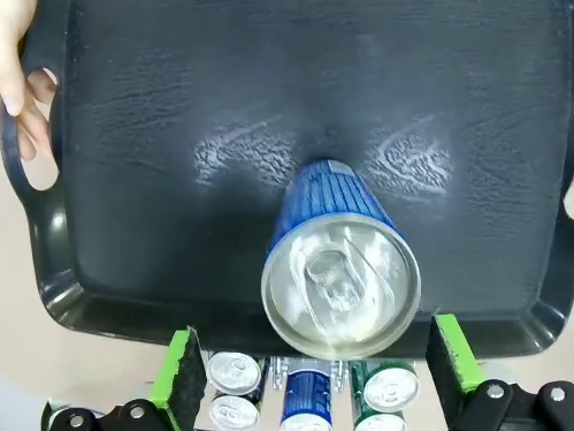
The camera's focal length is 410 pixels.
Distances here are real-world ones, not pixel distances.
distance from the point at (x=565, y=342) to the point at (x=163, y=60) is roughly 60.0 centimeters
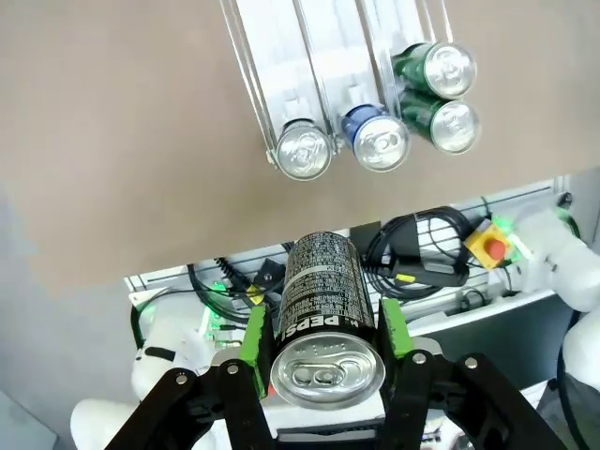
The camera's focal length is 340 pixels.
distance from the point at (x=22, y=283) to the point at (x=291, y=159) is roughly 201.9 centimeters
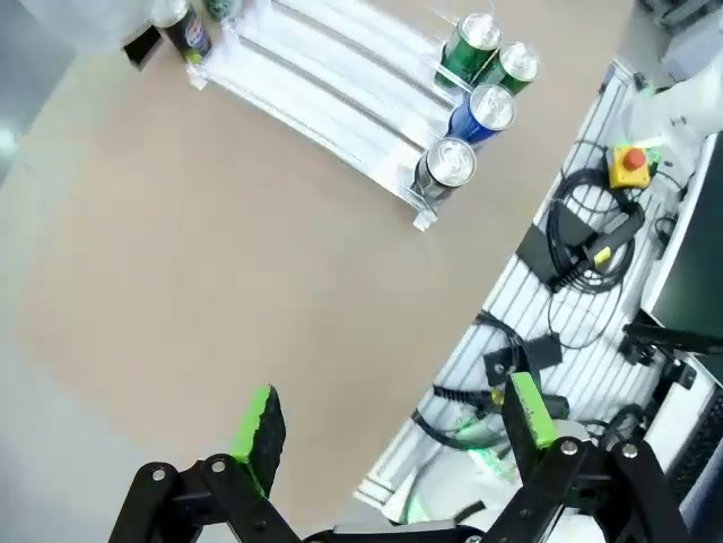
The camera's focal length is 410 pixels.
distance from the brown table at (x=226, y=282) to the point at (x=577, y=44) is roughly 66.2 centimeters
